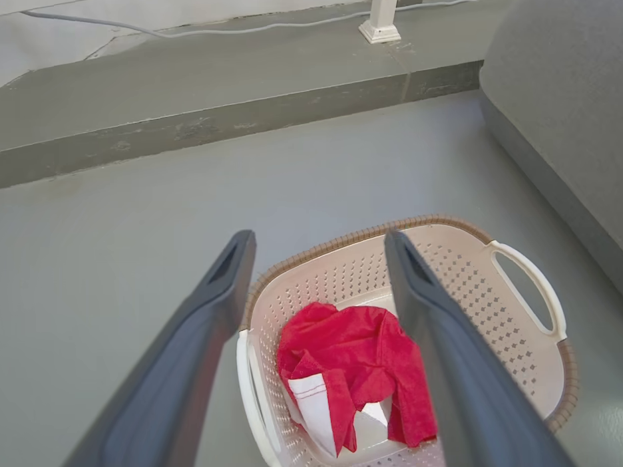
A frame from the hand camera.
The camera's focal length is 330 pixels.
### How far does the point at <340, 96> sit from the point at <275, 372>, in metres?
0.510m

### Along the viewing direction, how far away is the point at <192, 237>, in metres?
It's about 0.511m away.

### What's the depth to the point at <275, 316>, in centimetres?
36.4cm or so.

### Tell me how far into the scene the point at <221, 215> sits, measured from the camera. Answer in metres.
Estimated at 0.533m.

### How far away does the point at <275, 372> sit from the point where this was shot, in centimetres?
Around 33.9cm.

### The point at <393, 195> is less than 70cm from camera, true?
yes

